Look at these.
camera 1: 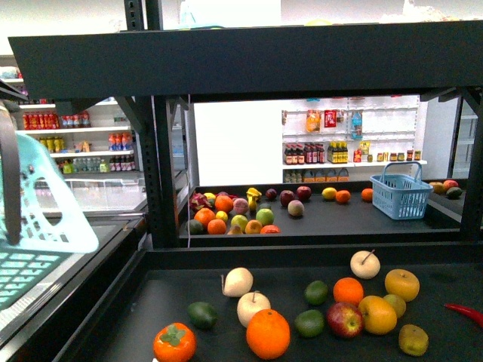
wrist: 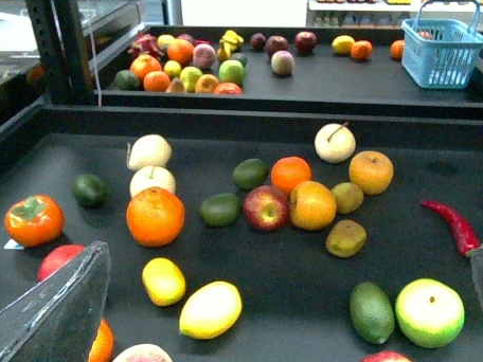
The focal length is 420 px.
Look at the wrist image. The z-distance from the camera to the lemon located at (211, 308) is 22.2 in.
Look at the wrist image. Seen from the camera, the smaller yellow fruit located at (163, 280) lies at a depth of 24.1 in.
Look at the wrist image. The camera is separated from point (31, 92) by 46.5 in.
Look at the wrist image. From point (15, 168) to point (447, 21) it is 62.8 in.
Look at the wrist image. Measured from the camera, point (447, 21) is 63.4 in away.
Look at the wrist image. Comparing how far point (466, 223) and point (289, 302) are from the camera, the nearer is point (289, 302).
